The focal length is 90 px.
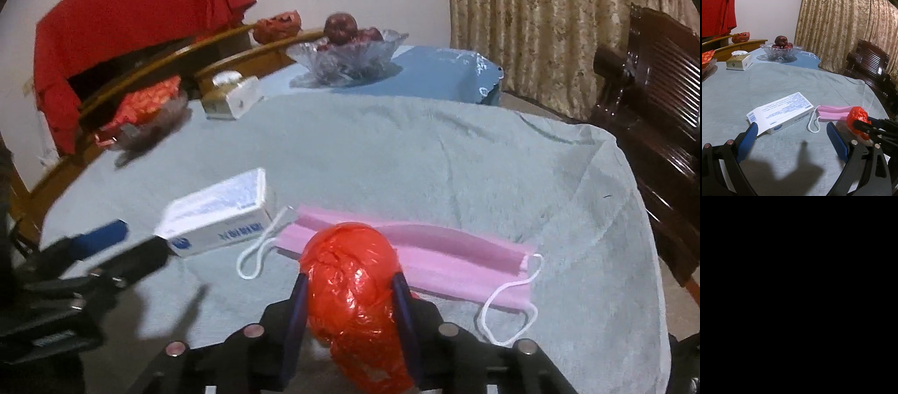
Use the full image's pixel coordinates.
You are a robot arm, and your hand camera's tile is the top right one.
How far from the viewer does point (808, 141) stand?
162 millimetres

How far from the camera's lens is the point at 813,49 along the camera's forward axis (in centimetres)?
202.8

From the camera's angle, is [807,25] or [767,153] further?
[807,25]

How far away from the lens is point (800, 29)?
1.936 m

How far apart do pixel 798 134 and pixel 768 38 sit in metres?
1.936

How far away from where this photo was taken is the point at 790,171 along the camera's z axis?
0.368ft

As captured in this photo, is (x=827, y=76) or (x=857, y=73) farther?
(x=857, y=73)

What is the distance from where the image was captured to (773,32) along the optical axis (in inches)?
59.21

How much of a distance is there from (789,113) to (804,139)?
57 millimetres

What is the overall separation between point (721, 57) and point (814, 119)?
113.2 centimetres

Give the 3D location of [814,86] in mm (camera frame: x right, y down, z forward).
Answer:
(51, -39, 318)

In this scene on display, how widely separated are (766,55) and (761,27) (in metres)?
1.258

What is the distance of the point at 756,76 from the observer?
32.2cm

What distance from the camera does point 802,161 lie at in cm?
12.8

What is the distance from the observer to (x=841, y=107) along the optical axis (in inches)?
8.85

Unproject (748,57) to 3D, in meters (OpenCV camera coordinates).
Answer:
(-0.236, -0.194, 0.353)

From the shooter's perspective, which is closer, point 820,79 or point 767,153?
point 767,153
